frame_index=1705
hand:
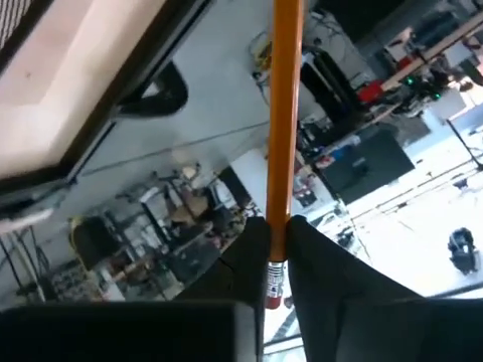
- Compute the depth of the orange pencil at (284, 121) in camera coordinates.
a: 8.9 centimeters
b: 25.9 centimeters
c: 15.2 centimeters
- a
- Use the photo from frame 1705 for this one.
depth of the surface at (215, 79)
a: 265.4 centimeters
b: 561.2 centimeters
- a
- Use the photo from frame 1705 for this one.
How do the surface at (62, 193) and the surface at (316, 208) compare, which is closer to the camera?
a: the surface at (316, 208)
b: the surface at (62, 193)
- b
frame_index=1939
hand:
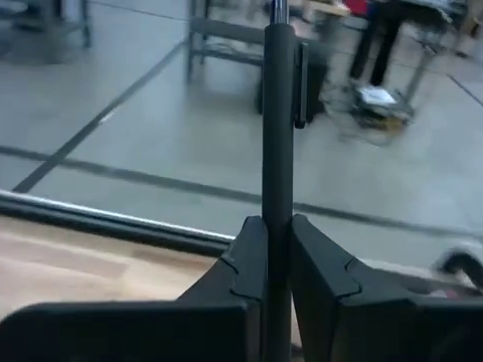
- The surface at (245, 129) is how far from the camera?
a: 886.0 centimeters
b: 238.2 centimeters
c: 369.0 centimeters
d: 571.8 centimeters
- b
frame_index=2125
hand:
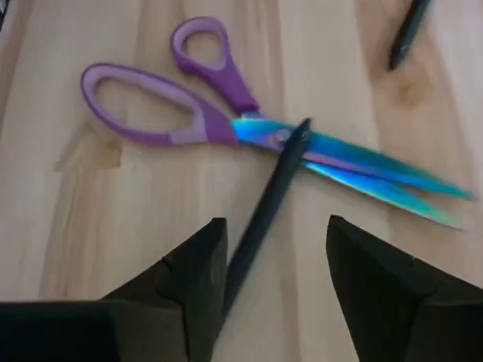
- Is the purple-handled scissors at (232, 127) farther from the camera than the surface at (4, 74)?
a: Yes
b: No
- b
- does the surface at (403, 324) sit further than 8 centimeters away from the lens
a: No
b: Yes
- a
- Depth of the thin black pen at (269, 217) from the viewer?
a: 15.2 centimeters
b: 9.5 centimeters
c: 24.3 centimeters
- a
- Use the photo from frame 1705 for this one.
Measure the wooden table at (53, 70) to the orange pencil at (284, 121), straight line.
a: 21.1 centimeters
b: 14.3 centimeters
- a
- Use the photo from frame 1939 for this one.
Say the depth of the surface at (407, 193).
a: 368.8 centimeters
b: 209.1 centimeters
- b
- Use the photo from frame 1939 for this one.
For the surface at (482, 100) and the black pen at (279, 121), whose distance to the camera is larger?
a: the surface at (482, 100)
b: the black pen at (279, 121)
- a
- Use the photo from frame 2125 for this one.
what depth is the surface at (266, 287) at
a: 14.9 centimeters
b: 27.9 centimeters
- a
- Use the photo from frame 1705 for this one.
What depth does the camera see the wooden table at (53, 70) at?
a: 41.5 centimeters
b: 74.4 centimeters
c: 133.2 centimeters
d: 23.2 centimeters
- d
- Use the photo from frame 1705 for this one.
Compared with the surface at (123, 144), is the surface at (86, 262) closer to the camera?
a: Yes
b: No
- b
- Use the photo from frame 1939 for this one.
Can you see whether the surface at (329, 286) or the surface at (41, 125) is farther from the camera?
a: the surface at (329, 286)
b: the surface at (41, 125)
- b
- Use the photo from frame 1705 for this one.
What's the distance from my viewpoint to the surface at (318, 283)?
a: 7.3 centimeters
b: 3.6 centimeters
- a
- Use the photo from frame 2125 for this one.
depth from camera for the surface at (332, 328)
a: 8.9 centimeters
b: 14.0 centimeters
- b
